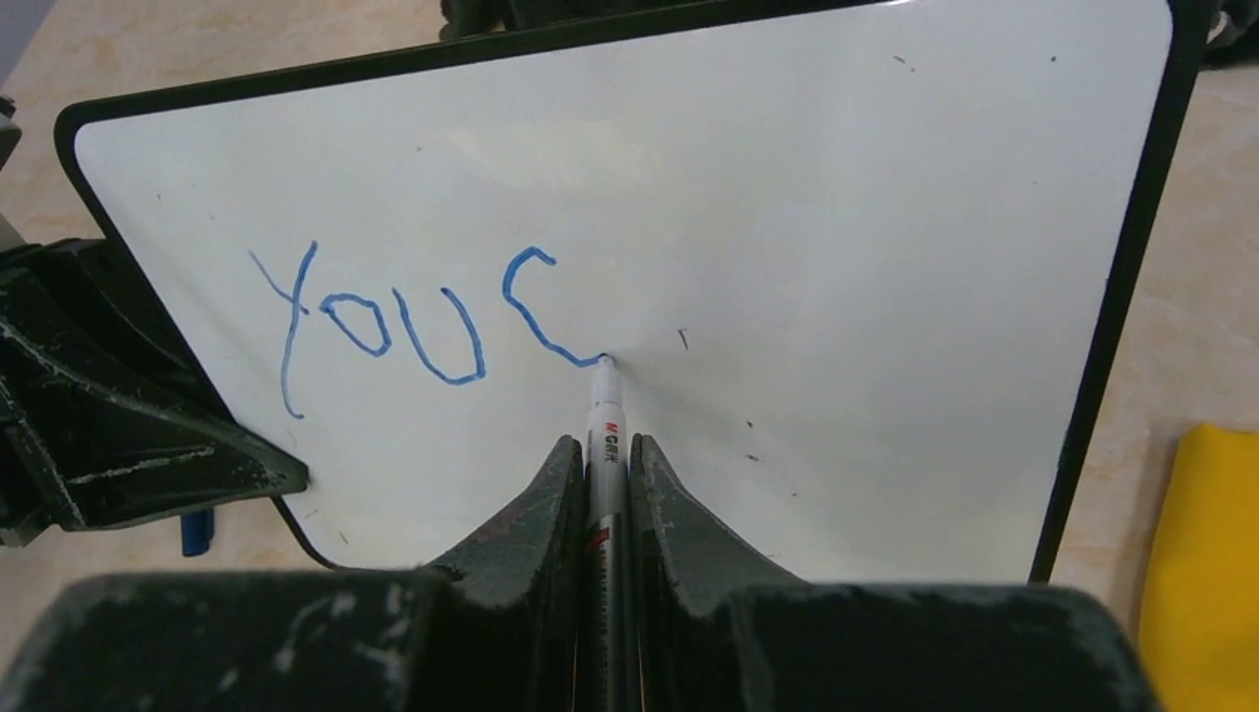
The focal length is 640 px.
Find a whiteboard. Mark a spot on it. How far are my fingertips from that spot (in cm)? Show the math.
Where the fingertips would meet: pixel (613, 449), depth ≈ 14.9 cm
Whiteboard: pixel (789, 206), depth ≈ 15.9 cm
Forward = object depth - fingertip depth = 15.9 - 14.9 = 1.0 cm
Right of the fingertips ≈ 4.3 cm
Down from the fingertips ≈ -5.9 cm
Distance = sqrt(forward^2 + right^2 + down^2) = sqrt(1.0^2 + 4.3^2 + (-5.9)^2) = 7.4 cm
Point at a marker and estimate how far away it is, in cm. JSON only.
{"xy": [609, 623], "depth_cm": 8.8}
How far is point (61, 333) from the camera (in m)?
0.225
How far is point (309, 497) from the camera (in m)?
0.272
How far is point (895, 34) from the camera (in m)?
0.133
